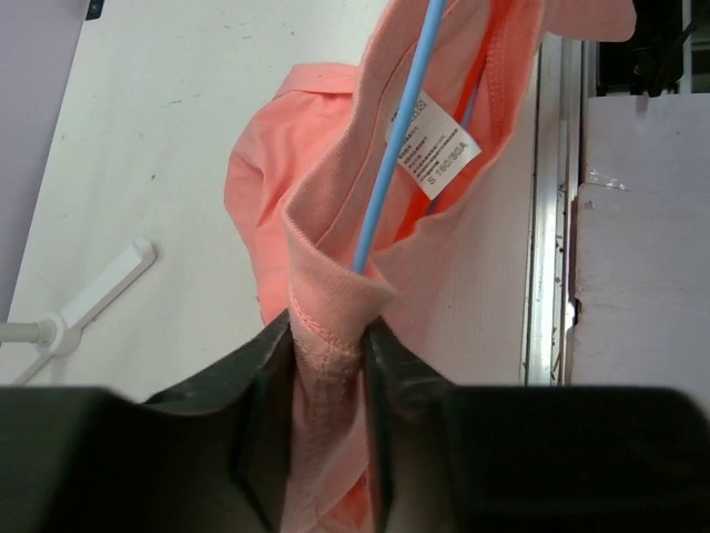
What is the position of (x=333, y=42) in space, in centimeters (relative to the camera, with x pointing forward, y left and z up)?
(54.2, 1.7, 28.5)

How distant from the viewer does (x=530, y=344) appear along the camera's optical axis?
407 millimetres

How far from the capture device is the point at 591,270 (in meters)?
0.398

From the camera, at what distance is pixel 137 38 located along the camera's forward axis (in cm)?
66.1

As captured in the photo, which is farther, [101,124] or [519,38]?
[101,124]

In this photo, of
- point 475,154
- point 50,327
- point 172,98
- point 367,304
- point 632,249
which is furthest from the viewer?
point 172,98

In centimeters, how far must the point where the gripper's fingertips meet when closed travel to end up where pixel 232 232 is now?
41.3

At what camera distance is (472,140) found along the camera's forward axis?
149mm

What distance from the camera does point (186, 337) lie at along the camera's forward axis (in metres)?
0.527

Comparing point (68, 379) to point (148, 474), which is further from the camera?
point (68, 379)

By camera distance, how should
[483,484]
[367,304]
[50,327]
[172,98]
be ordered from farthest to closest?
[172,98]
[50,327]
[367,304]
[483,484]

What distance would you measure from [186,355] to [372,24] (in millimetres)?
460

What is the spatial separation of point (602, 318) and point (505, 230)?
0.118m

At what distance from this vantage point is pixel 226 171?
0.553 m

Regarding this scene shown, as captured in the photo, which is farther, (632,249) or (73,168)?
(73,168)

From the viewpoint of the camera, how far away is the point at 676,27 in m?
0.409

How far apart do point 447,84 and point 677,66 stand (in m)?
0.388

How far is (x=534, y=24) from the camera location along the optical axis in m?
0.159

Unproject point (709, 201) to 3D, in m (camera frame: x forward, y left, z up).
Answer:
(0.380, -0.320, 0.061)

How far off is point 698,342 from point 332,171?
39.4 centimetres

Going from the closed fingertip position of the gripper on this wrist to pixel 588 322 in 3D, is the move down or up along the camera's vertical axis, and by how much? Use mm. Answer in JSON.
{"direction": "down", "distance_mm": 30}

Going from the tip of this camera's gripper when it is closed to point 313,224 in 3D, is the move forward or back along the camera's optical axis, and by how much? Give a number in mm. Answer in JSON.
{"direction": "back", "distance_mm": 27}

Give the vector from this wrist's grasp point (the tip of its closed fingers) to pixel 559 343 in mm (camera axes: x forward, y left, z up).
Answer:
(250, -202, -51)

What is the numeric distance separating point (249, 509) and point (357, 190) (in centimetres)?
8.9

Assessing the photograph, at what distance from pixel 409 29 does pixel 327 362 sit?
0.338 ft

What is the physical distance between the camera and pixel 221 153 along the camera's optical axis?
564mm

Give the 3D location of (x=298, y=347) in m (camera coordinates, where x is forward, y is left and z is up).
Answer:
(0.121, 0.013, -0.021)
